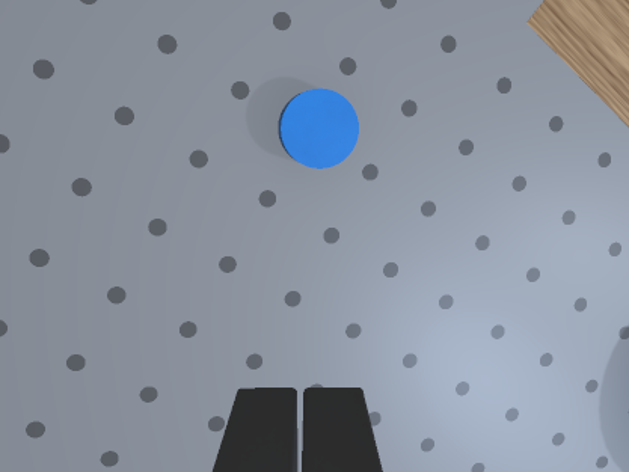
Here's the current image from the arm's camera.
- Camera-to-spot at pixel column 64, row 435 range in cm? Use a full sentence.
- The z-distance from the camera to the spot at pixel column 64, row 435 is 32.4 centimetres.
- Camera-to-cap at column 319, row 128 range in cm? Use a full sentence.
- The z-distance from the camera to the cap at column 319, row 128 is 28.9 centimetres.
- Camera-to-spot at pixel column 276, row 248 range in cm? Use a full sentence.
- The z-distance from the camera to the spot at pixel column 276, row 248 is 31.9 centimetres.
